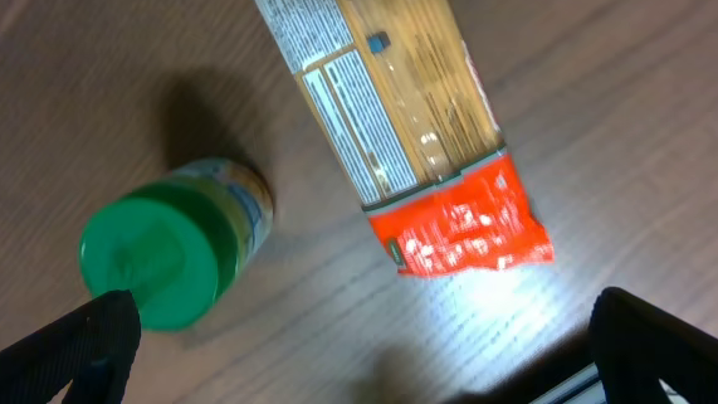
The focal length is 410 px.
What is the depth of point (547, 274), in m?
0.255
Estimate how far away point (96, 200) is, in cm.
26.6
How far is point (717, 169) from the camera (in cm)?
23.0
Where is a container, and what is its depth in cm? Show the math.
Pixel: (170, 242)
Edges: (127, 195), (232, 282)
Span in the image = √((232 − 127)² + (282 − 195)²) = 136 px
Actual span ≈ 6.0 cm
Depth = focal length × actual span / span in the image = 410 × 6.0 / 136 = 18.1 cm
